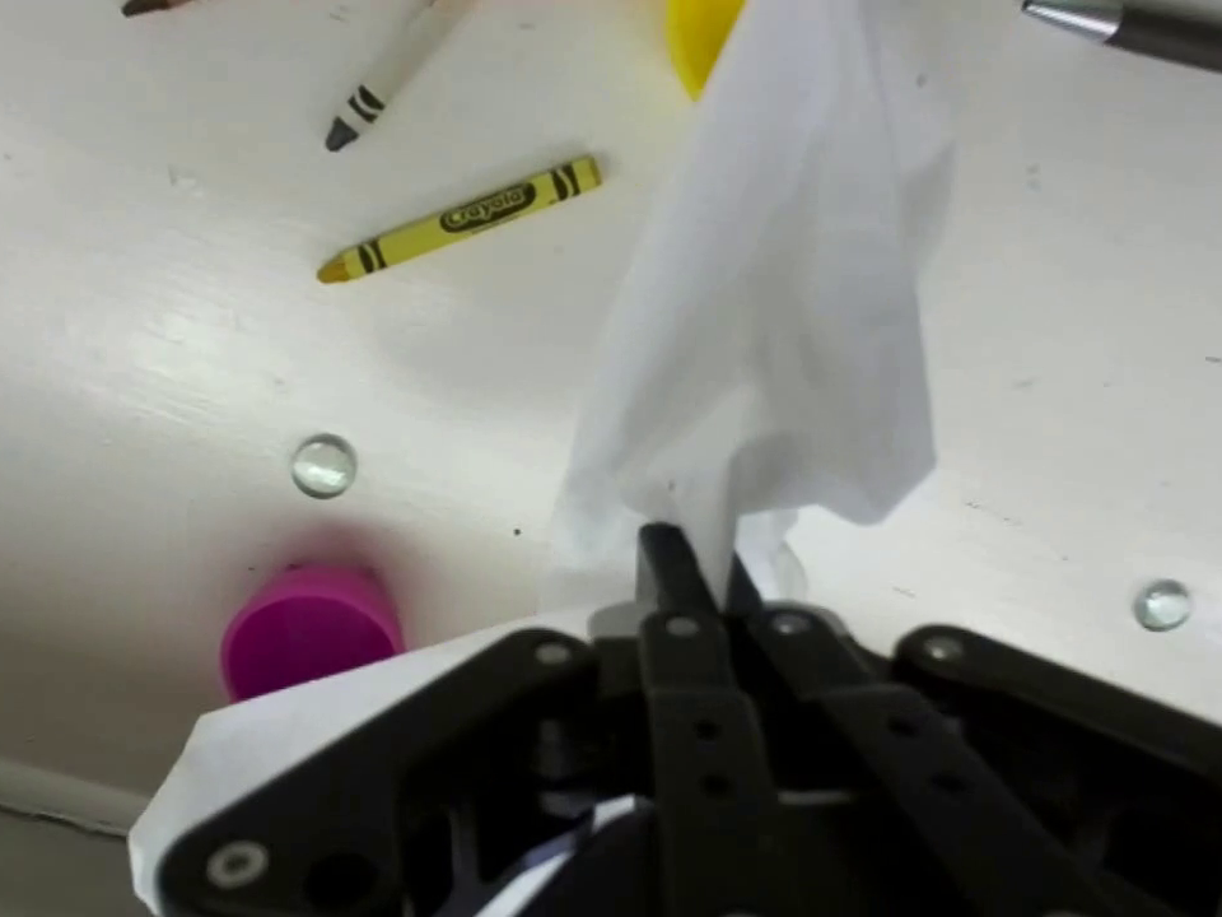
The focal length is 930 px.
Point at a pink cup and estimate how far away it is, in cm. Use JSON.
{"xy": [312, 628], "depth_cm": 32.1}
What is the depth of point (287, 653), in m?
0.317
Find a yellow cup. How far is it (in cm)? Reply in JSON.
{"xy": [691, 46], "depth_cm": 23.8}
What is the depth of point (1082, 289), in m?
0.293
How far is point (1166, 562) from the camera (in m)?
0.332
